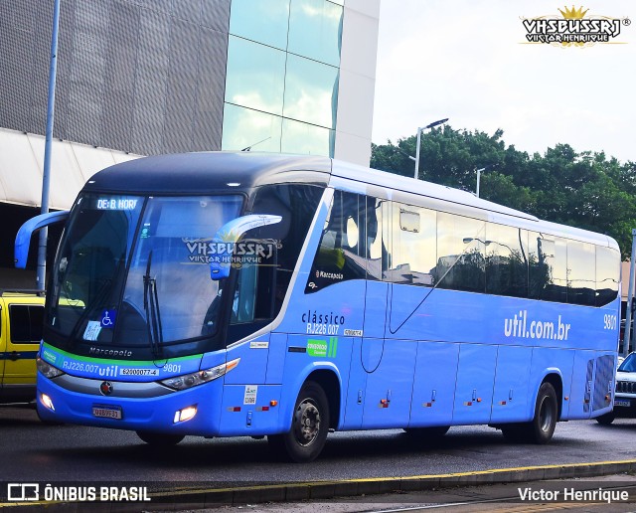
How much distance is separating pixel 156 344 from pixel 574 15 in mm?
19884

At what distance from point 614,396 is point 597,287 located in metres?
3.86

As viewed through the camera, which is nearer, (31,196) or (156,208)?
(156,208)

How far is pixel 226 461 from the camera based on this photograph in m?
13.9

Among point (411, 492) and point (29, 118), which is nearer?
point (411, 492)

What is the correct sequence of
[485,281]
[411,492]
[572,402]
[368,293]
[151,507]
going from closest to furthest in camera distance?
[151,507]
[411,492]
[368,293]
[485,281]
[572,402]

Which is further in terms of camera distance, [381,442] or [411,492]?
[381,442]

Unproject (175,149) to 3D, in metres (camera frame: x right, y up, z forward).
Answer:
(-3.86, 2.89, 32.03)

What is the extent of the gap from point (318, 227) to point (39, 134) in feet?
53.5

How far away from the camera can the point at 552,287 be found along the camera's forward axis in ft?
66.4

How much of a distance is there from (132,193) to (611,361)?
12367 mm

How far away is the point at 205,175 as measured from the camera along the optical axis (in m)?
13.3

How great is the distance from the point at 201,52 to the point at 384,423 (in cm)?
1900

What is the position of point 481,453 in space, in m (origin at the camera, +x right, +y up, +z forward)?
(2.46, -2.97, 17.83)

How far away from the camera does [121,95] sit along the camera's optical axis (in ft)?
100.0

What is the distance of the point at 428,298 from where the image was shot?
16375mm

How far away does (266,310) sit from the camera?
13.2 metres

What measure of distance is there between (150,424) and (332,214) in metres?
3.53

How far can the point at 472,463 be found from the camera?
16.0 meters

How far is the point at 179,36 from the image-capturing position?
31719 millimetres

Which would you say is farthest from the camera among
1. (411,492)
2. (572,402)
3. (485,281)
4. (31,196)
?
(31,196)

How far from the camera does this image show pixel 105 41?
29.9 meters

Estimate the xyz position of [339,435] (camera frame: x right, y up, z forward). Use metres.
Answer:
(0.36, -3.00, 19.78)
